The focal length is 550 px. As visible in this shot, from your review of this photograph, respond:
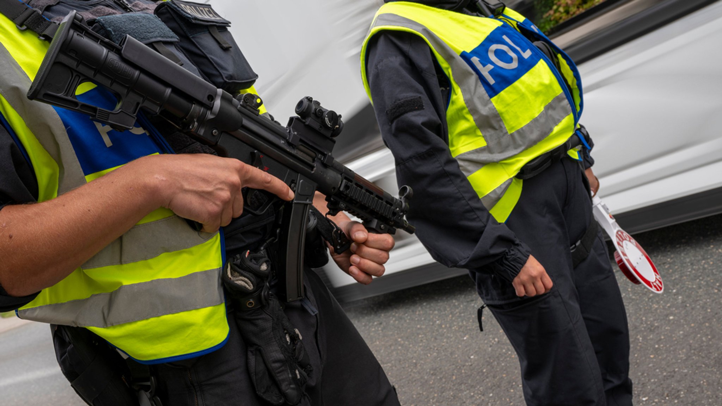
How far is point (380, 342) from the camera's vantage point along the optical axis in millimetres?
3541

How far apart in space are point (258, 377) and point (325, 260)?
445mm

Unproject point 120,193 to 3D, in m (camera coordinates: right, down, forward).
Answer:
(-0.42, -0.02, 0.95)

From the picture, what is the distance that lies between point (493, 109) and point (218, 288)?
1.02m

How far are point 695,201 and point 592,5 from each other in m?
1.21

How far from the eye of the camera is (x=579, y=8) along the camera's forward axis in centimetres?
319

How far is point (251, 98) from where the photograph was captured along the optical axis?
1.22 metres

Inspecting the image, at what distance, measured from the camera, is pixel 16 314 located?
3.59ft

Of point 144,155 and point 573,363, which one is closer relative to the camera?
point 144,155

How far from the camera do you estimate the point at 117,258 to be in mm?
1036

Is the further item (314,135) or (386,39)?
(386,39)

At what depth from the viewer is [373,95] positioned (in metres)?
1.77

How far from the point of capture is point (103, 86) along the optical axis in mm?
976

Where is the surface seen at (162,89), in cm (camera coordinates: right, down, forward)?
(-37, -21, 104)

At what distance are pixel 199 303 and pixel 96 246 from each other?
217 mm

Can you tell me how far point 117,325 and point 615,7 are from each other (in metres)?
2.83

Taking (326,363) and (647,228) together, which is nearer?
(326,363)

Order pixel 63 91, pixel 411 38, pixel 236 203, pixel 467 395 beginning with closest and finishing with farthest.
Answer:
pixel 63 91 < pixel 236 203 < pixel 411 38 < pixel 467 395

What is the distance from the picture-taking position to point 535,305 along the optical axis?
1729mm

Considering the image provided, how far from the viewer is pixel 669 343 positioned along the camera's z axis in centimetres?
253

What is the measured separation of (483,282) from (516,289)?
0.24 metres

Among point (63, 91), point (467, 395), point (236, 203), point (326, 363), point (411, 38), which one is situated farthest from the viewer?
point (467, 395)

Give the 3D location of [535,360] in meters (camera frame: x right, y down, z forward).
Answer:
(0.57, 0.52, 1.81)
